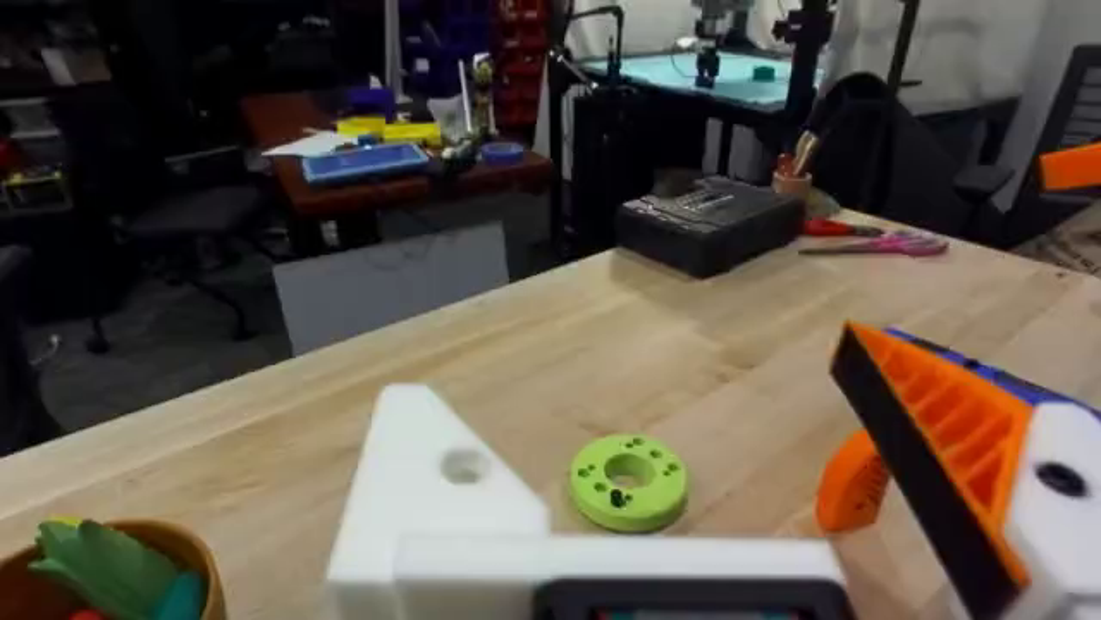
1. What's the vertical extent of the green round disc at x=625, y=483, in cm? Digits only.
2.5
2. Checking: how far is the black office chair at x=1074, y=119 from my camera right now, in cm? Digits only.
157.8
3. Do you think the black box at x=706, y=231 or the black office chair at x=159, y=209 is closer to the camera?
black box
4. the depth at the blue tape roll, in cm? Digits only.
171.4
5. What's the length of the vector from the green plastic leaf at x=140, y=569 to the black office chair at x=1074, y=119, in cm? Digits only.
208.3
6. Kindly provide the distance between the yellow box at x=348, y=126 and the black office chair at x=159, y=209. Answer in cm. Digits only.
108.2
